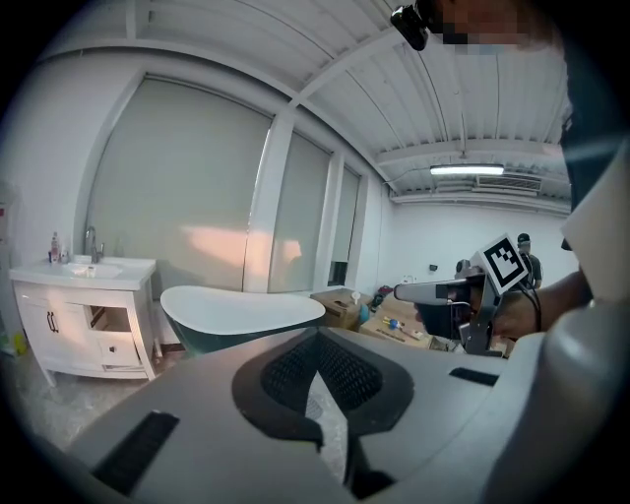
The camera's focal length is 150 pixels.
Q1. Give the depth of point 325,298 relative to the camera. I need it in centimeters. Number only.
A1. 156

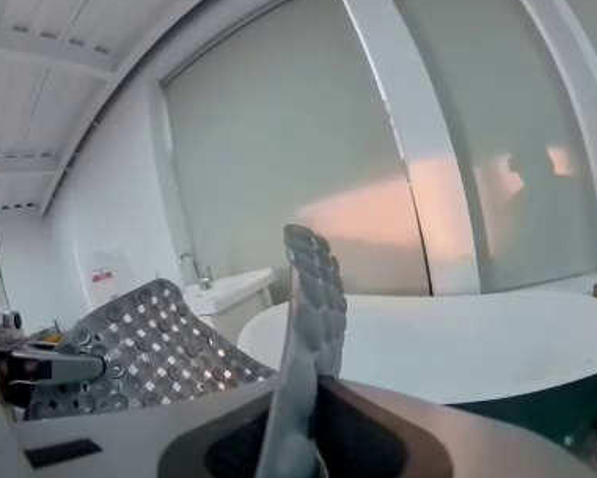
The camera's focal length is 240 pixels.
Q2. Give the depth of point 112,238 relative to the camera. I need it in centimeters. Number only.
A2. 205

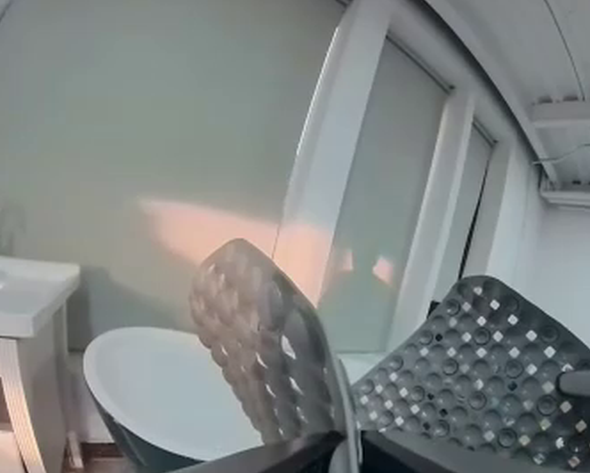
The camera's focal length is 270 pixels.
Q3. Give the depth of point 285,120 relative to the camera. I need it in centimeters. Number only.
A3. 136

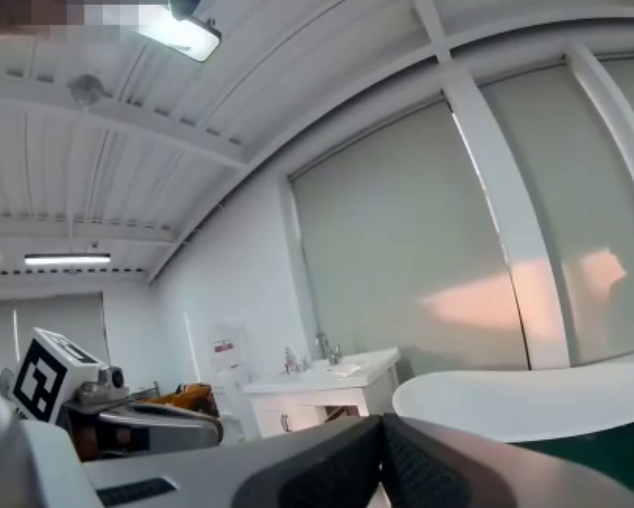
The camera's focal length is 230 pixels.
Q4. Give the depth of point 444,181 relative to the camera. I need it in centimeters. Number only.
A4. 147

